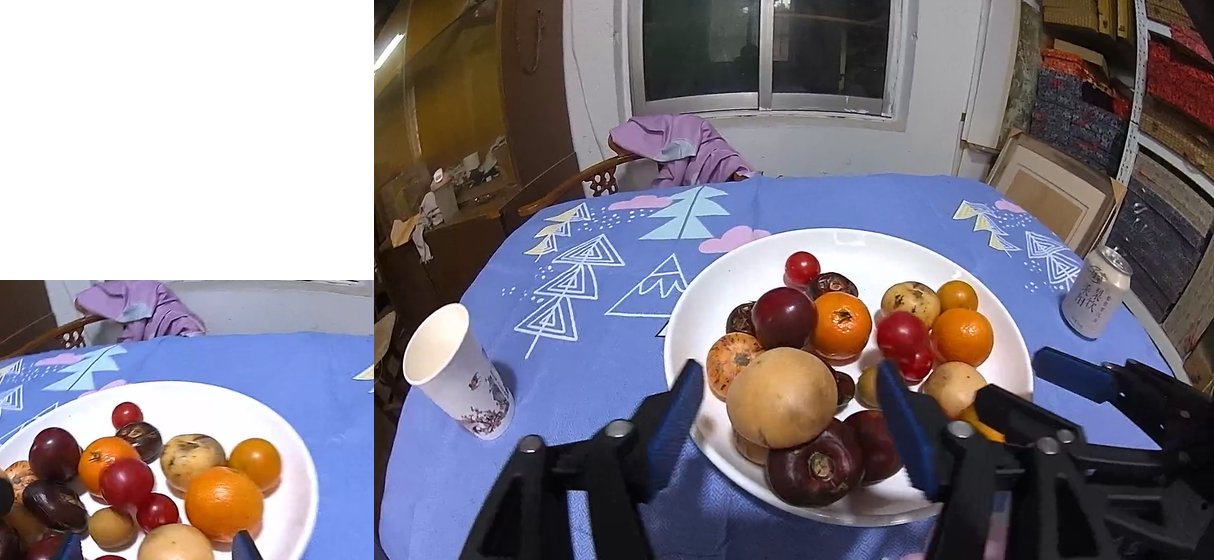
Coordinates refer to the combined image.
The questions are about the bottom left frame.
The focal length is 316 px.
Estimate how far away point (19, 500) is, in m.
0.201
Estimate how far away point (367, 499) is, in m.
0.199
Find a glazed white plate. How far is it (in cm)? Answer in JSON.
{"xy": [297, 457], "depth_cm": 20.3}
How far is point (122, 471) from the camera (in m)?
0.182
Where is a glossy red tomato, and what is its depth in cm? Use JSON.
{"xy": [126, 483], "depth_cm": 18.1}
